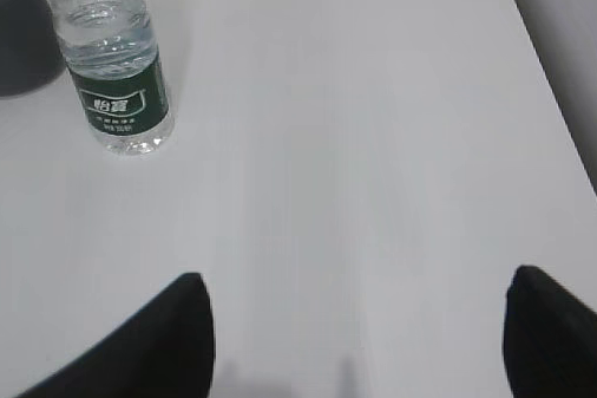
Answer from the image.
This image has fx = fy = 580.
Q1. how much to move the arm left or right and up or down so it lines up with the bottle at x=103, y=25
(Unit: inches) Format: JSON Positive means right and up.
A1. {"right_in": -5.7, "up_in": 0.9}

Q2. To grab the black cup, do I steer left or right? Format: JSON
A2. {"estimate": "left"}

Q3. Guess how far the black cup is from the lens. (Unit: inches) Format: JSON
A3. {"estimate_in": 16.2}

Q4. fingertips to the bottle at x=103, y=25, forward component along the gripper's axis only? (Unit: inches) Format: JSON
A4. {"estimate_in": 9.9}

